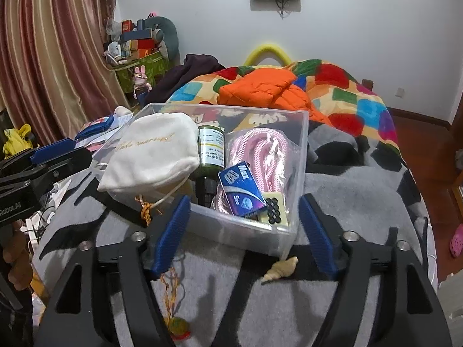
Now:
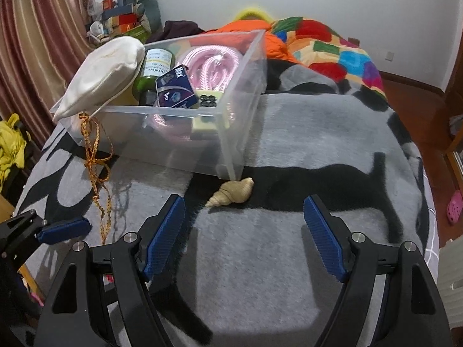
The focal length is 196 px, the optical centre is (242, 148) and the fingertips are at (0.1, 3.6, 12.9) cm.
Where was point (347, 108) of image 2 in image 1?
[373, 190]
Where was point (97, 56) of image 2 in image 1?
[148, 134]
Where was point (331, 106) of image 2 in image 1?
[360, 189]
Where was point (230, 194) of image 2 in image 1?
[281, 271]
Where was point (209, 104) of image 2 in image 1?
[273, 207]
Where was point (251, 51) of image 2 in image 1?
[304, 143]
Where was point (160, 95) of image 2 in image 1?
[229, 196]
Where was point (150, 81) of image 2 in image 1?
[207, 169]
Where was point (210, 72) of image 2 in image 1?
[262, 158]
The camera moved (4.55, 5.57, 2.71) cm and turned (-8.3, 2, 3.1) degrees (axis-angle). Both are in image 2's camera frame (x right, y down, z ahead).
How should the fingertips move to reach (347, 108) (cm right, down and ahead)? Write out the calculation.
Same point in image 1: (373, 190)
Lens distortion: too large to triangulate
Depth ≈ 18.3 cm
Right of the camera ≈ 11.2 cm
Down from the camera ≈ -4.2 cm
From the fingertips = (right, down, depth) - fingertips = (11.2, -4.2, 18.3) - (0.1, 3.6, 12.9) = (11.1, -7.8, 5.4) cm
Would the fingertips close on that exact spot? no
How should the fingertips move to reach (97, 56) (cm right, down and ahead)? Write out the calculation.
Same point in image 1: (148, 134)
Lens distortion: too large to triangulate
Depth ≈ 13.7 cm
Right of the camera ≈ -14.2 cm
Down from the camera ≈ -9.0 cm
From the fingertips = (right, down, depth) - fingertips = (-14.2, -9.0, 13.7) - (0.1, 3.6, 12.9) = (-14.3, -12.6, 0.8) cm
Would the fingertips close on that exact spot? no
